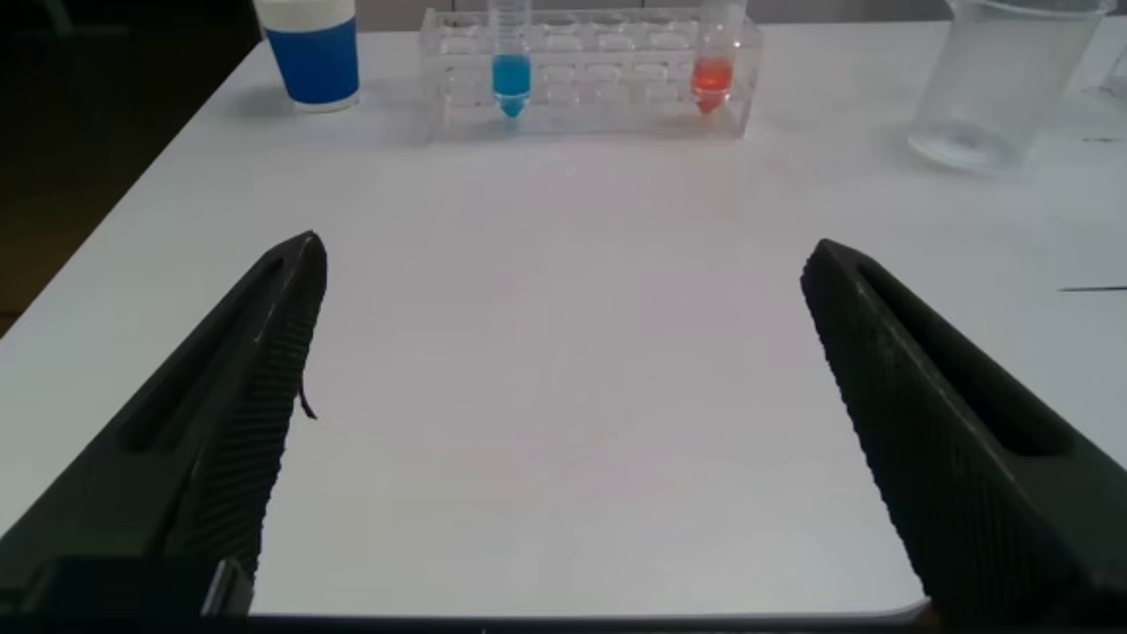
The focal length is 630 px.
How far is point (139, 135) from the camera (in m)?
2.160
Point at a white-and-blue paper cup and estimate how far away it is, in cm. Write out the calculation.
Pixel: (306, 0)
Endpoints: (270, 43), (354, 40)
Size in pixels = sqrt((354 - 270)^2 + (43 - 40)^2) = 84 px
Physical size: about 6.4 cm
Depth = focal length * physical size / size in pixels = 630 * 6.4 / 84 = 48.0 cm
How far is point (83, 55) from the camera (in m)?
2.723
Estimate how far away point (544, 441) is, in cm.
27.0
